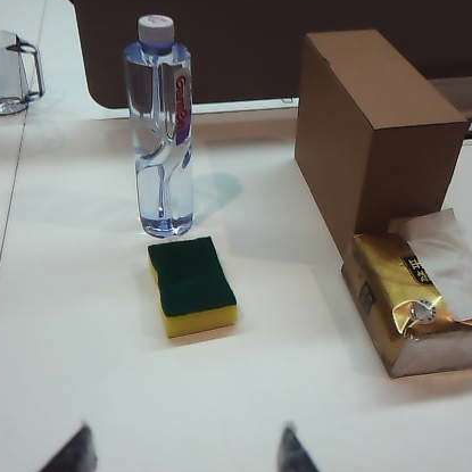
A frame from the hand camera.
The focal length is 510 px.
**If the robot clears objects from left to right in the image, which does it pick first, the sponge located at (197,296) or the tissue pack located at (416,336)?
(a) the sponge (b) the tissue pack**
a

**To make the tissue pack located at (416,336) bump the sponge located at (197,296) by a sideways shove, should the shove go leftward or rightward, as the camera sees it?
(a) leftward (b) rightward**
a

